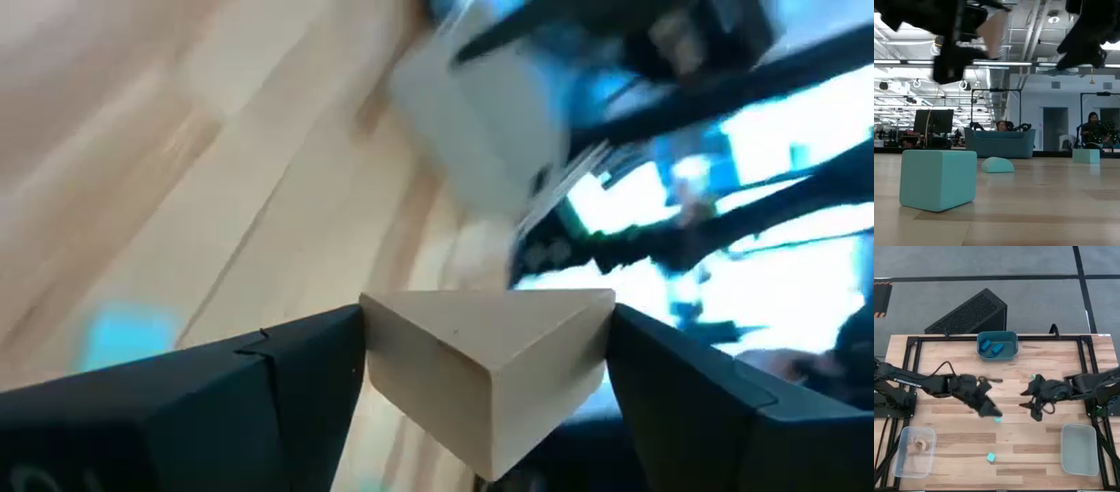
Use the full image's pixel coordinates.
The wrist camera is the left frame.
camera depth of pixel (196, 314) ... 22.6 cm.
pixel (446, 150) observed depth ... 44.3 cm.
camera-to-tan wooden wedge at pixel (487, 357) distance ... 8.1 cm.
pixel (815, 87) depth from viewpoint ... 44.5 cm.
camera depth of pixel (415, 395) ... 9.8 cm.
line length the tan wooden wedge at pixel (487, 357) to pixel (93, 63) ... 24.5 cm.
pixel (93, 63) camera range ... 21.1 cm.
